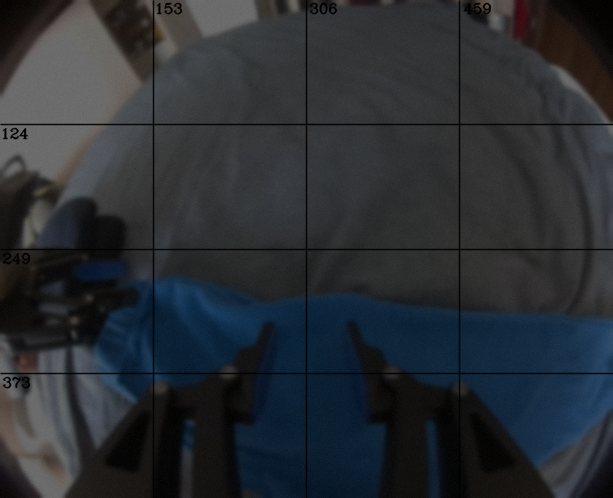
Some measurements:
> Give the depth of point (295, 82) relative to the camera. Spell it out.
Two hundred eighty-nine millimetres
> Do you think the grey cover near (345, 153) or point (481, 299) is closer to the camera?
Point (481, 299)
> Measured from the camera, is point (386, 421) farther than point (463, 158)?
No
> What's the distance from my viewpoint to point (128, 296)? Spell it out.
One hundred forty-eight millimetres
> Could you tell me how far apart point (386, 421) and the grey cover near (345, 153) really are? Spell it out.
Two hundred twenty-four millimetres
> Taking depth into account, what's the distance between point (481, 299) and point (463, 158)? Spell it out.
One hundred forty-eight millimetres
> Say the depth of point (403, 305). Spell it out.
One hundred forty-eight millimetres
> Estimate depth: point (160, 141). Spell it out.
Three hundred seven millimetres
